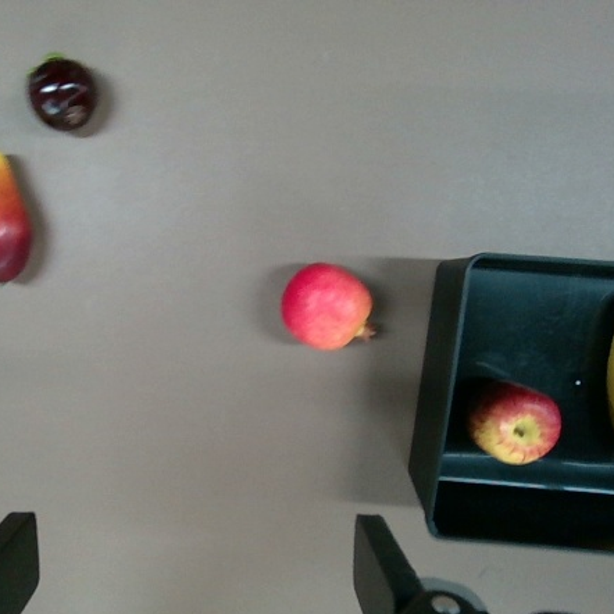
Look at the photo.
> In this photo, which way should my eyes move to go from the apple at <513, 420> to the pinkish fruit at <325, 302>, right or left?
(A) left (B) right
(A) left
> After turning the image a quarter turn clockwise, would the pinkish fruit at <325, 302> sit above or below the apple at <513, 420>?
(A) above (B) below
(A) above
